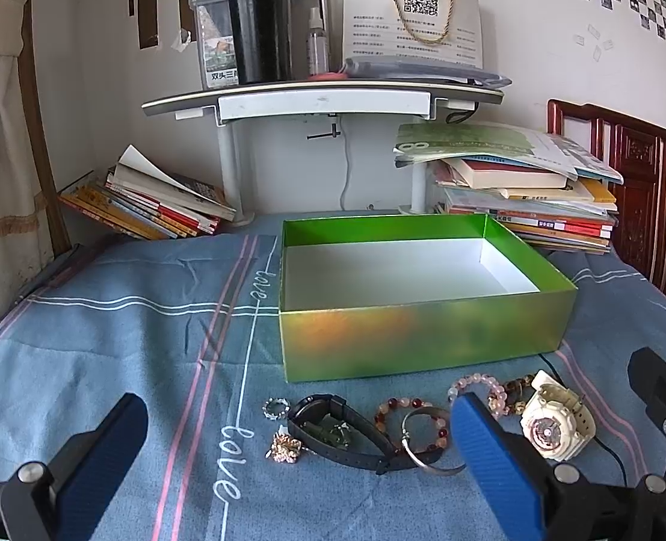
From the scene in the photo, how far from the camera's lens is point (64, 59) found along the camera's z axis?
48.6cm

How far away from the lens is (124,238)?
1.976 feet

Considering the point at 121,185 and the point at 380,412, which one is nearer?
the point at 380,412

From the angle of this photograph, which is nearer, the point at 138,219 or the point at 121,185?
the point at 121,185

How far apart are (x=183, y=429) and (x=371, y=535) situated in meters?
0.164

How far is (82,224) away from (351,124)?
0.544 metres

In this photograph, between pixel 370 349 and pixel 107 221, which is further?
pixel 107 221

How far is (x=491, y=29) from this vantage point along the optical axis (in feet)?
1.938

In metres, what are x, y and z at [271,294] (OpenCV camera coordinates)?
(-0.073, 0.029, 0.439)

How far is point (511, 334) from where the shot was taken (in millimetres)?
305

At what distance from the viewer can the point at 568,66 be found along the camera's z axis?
2.025 feet

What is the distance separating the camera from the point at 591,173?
0.442 m

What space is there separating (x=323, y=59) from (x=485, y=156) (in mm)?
277

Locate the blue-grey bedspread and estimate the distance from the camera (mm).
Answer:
(153,366), 312 mm

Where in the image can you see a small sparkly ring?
(277, 408)

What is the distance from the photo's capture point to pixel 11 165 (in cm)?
37.6

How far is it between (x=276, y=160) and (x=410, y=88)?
36.9 centimetres

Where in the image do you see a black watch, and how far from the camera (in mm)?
(334, 429), 249 mm

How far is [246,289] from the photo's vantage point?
447 millimetres

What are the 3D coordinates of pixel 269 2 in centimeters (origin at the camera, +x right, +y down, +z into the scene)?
(-7.0, -33.7, 37.0)
